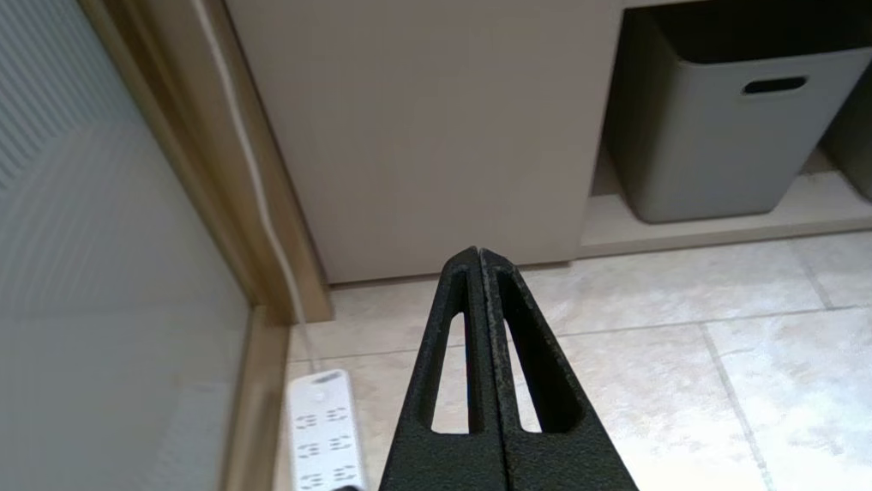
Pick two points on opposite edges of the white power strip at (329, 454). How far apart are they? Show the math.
Real size: about 9.3 cm
Edges: (290, 461), (360, 449)
Apparent size = sqrt((360 - 290)^2 + (461 - 449)^2) = 71 px
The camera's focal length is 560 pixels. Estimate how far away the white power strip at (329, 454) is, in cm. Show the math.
Distance from the camera = focal length * real size / apparent size = 560 * 9.3 / 71 = 73.4 cm
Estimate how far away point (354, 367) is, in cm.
86.5
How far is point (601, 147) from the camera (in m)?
1.058
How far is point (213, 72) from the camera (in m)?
0.566
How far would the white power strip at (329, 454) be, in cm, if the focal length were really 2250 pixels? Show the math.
Distance from the camera = focal length * real size / apparent size = 2250 * 9.3 / 71 = 294.7 cm
